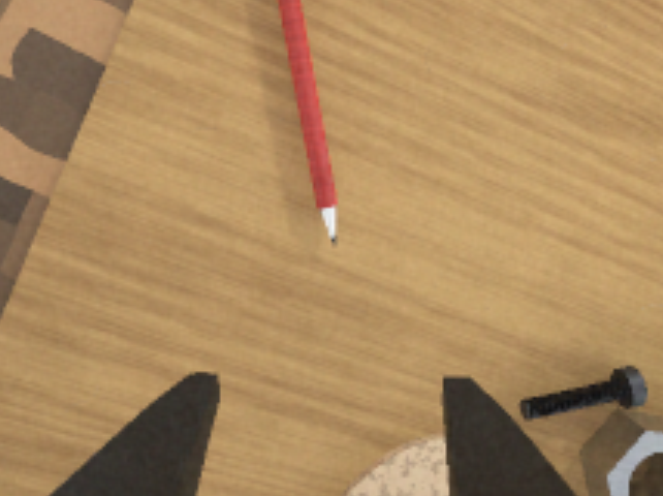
The photo places the pen near (305, 88) at a depth of 24.6cm.
The distance separating the pen near (305, 88) and the bolt near (618, 389) is roughly 16.3cm.
The z-distance from the camera to the nut near (658, 482) is 30.7cm.
The 3D distance between the spot at (388, 327) and the nut near (658, 482) comes to 12.9cm.
The distance from the camera to the bolt near (618, 389) is 29.1cm.
